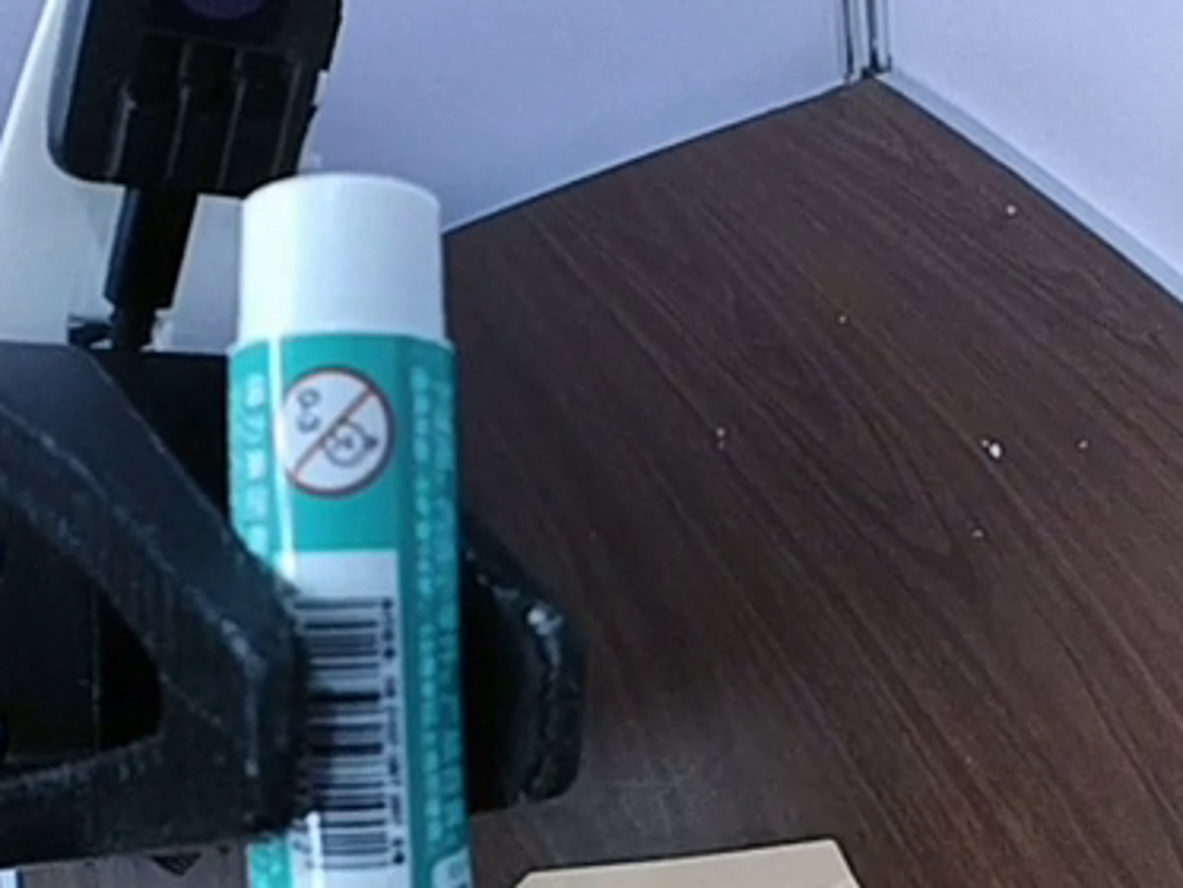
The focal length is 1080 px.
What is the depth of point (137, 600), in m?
0.086
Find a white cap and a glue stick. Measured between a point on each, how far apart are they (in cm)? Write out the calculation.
White cap: pixel (340, 258), depth ≈ 8.4 cm
Glue stick: pixel (340, 356), depth ≈ 8.3 cm
Gap across the image ≈ 0.8 cm
Depth gap = 8.4 - 8.3 = 0.1 cm
Total distance = √(gap across the image² + depth gap²) = √(0.8² + 0.1²) = 0.8 cm
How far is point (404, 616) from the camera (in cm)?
8.4
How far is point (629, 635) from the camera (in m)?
0.484
